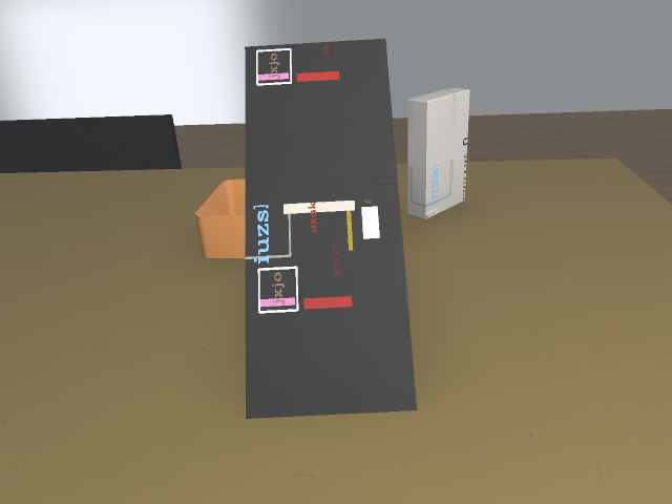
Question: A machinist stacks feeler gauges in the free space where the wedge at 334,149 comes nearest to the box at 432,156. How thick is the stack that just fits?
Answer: approx. 8.8 centimeters

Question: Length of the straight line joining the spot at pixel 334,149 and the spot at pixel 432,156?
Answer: approx. 14.9 centimeters

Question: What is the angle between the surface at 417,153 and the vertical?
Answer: approx. 0°

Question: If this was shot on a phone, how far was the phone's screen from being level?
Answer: approx. 65°

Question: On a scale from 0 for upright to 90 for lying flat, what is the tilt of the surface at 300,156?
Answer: approx. 42°

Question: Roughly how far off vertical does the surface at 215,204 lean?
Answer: approx. 0°

